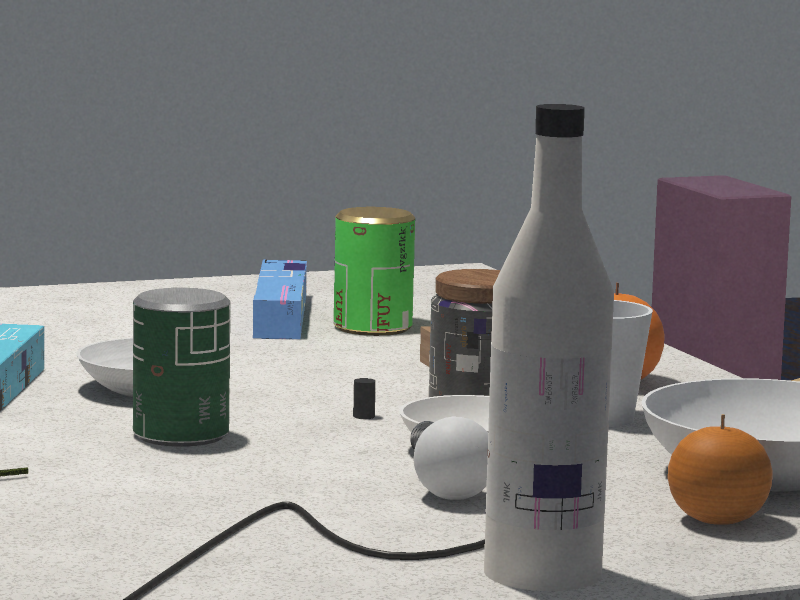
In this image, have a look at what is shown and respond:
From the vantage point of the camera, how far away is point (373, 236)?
223.0 cm

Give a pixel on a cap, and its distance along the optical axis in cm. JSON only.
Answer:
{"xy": [364, 398], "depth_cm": 194.2}

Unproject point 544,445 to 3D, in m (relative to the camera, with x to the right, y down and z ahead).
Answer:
(0.090, 0.090, 1.511)

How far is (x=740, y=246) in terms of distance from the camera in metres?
4.91

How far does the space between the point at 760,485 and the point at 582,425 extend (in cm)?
20.2

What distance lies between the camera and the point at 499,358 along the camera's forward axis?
1521mm

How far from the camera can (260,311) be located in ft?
7.29

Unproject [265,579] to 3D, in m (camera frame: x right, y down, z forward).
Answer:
(-0.085, 0.177, 1.539)

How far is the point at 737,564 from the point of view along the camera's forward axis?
62.77 inches

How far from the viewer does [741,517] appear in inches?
65.58

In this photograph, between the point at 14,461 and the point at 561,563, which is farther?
the point at 14,461

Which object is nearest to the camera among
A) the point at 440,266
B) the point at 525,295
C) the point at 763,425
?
the point at 525,295

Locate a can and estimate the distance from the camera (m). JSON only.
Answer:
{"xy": [181, 366], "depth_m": 1.834}

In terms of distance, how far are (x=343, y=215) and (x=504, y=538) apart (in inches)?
29.79

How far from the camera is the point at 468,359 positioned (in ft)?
6.41

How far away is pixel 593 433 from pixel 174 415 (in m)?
0.43

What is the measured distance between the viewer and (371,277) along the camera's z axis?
7.341 feet

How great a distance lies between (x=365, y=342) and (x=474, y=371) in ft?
0.93

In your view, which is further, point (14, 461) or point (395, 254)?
point (395, 254)
